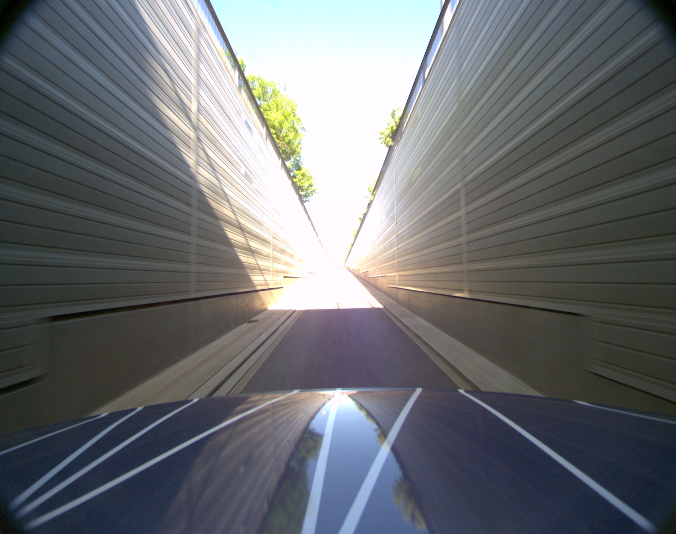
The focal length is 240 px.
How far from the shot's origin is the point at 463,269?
4.26m

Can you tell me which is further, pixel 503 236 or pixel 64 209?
pixel 503 236

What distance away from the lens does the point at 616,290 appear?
1898mm

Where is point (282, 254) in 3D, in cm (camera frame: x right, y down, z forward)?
(-262, -67, 1086)

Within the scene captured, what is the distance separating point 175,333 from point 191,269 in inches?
43.8

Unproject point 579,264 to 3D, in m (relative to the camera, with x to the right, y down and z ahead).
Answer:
(2.21, -0.05, 2.19)

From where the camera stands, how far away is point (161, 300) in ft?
11.6

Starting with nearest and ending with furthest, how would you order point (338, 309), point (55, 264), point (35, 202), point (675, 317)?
point (675, 317), point (35, 202), point (55, 264), point (338, 309)

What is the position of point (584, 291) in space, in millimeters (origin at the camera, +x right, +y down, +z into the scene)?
(2209, 192, 2138)

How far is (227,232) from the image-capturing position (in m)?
5.64

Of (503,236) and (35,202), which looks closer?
(35,202)

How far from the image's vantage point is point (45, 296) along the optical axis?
2.15m

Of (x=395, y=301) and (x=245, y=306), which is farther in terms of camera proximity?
(x=395, y=301)

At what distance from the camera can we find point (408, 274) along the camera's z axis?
773 cm

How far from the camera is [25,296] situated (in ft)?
6.59

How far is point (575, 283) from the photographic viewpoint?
2226 mm

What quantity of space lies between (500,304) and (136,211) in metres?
5.03

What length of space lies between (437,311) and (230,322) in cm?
490

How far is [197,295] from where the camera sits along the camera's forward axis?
440 cm

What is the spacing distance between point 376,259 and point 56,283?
42.9 feet

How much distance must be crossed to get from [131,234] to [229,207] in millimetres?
2858

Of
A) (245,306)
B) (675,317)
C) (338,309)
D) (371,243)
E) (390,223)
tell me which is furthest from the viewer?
(371,243)

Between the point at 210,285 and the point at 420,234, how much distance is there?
5.25 meters
